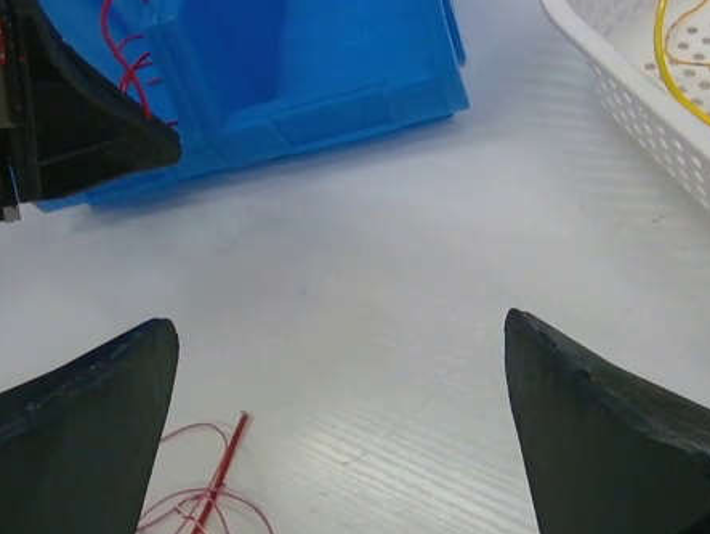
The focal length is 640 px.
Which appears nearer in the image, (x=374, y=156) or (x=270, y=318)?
(x=270, y=318)

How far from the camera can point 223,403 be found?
34.1cm

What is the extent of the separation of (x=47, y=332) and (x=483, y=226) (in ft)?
0.944

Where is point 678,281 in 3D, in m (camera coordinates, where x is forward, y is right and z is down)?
(0.286, 0.148, 0.007)

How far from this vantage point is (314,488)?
11.85 inches

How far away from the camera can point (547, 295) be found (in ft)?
1.004

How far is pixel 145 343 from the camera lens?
127 mm

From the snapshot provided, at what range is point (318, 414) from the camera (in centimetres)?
31.9

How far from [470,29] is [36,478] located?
1.296 ft

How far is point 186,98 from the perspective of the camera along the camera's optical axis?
36.2 centimetres

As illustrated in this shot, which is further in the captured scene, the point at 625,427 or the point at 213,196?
the point at 213,196

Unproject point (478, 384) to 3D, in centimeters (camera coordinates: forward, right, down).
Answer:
(29.7, 5.8, 5.4)

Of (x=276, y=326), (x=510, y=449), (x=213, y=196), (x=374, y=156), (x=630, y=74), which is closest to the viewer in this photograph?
(x=630, y=74)

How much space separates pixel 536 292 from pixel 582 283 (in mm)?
22

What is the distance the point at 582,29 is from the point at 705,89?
106 millimetres

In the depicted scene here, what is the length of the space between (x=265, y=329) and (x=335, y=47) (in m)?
0.216

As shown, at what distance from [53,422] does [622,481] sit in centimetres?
7.9

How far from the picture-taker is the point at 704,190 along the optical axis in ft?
0.874

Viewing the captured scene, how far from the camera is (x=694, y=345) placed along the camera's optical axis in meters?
0.271

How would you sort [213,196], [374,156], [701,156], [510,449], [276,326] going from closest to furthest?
[701,156], [510,449], [276,326], [374,156], [213,196]

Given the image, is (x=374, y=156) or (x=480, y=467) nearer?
(x=480, y=467)

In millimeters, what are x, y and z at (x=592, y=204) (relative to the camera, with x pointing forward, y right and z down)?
(321, 121, -32)

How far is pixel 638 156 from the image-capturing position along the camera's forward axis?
0.324m
